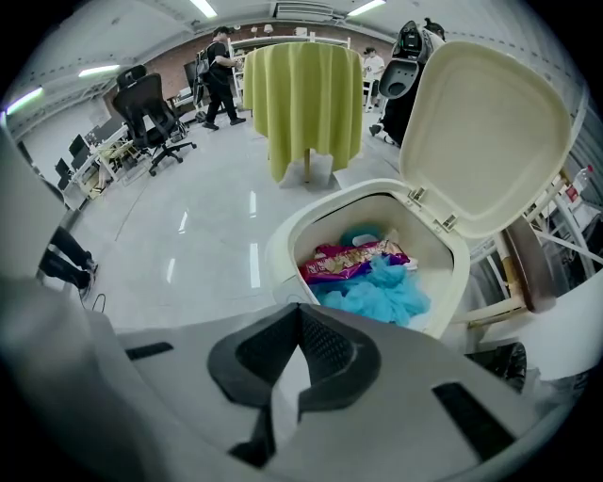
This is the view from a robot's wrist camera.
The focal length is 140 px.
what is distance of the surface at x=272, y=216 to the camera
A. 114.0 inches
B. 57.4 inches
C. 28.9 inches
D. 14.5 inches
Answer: C. 28.9 inches
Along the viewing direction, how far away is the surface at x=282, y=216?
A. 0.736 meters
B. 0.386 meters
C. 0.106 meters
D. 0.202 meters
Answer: A. 0.736 meters
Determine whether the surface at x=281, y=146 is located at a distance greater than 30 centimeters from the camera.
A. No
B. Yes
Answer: B. Yes
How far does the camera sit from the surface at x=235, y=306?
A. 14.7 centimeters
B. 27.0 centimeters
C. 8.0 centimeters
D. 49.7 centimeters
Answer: D. 49.7 centimeters
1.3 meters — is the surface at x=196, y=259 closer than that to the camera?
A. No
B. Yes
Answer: B. Yes
